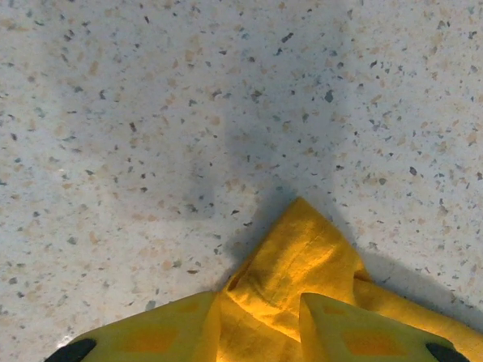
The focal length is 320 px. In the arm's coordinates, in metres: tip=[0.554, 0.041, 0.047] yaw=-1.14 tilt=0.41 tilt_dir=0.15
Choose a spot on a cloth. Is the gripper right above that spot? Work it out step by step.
Cloth: at (305, 255)
Spot straight below the gripper: (252, 284)
Error right in the image ≈ 0.019 m
Error up in the image ≈ 0.010 m
Image right, in the arm's axes = (cos(yaw), sin(yaw)) = (cos(-1.14), sin(-1.14)) = (0.418, -0.909)
Image up, in the arm's axes = (-sin(yaw), cos(yaw)) = (0.909, 0.418)
Move = error right × image right + error up × image up = 0.019 × (0.418, -0.909) + 0.010 × (0.909, 0.418) = (0.017, -0.013) m
New position = tip + move = (0.554, 0.041) + (0.017, -0.013) = (0.571, 0.028) m
Length of the move = √(0.017² + (-0.013)²) = 0.021 m
Lined up (within 0.02 m)? 0.021 ≥ 0.02, so no
